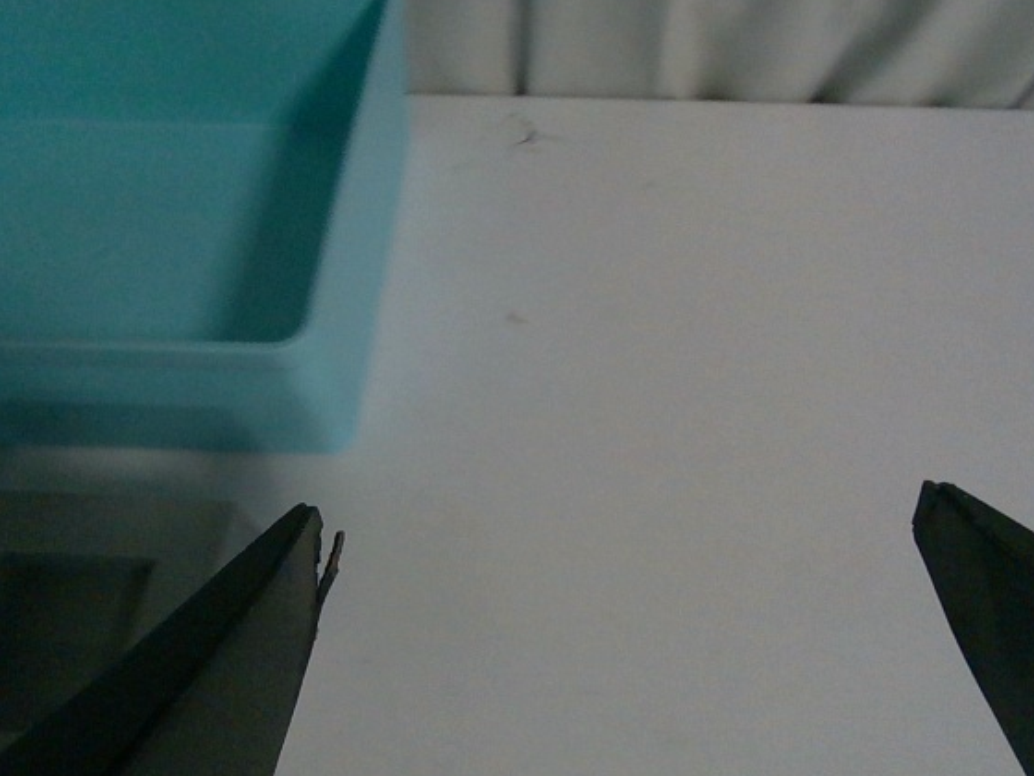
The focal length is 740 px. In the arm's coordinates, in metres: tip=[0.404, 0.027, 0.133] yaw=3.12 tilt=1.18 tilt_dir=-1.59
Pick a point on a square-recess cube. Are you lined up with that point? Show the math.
Square-recess cube: at (48, 533)
Going straight down, the gripper lands at: (547, 765)
Error right in the picture ≈ -0.165 m
Error up in the picture ≈ 0.052 m
Picture right, in the arm's axes = (cos(yaw), sin(yaw)) = (cos(3.12), sin(3.12)) = (-1.000, 0.022)
Picture up, in the arm's axes = (-sin(yaw), cos(yaw)) = (-0.022, -1.000)
Move = error right * picture right + error up * picture up = -0.165 * (-1.000, 0.022) + 0.052 * (-0.022, -1.000) = (0.164, -0.056) m
Target = tip + move = (0.404, 0.027) + (0.164, -0.056) = (0.568, -0.029) m
Length of the move = sqrt(0.164^2 + (-0.056)^2) = 0.173 m
Lined up (within 0.02 m)? 0.173 >= 0.02, so no
